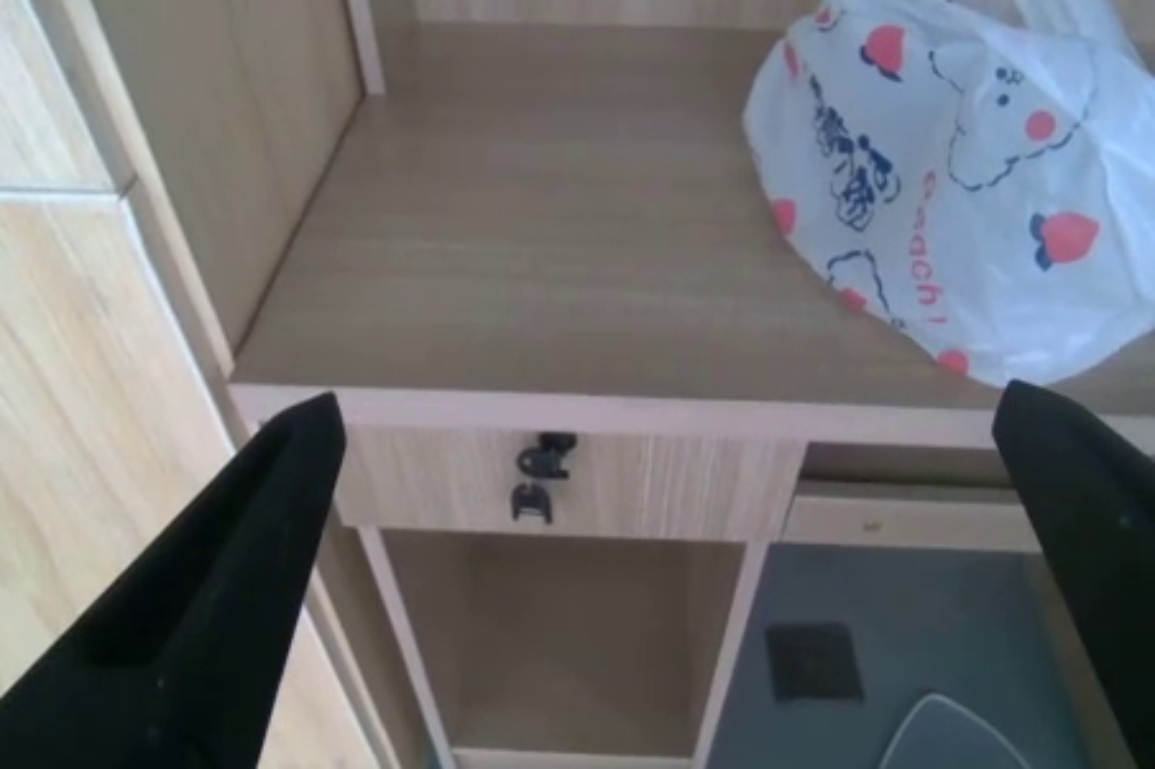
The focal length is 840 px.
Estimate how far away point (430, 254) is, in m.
0.530
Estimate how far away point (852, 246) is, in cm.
47.0
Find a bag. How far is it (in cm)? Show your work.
Position in the image: (997, 157)
Edge pixels: (896, 327), (1129, 46)
Span in the image = √((1129 − 896)² + (327 − 46)²) = 365 px
Actual span ≈ 16.1 cm
Distance from the camera = focal length × actual span ÷ span in the image = 840 × 16.1 ÷ 365 = 37.1 cm
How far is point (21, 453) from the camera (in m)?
0.506
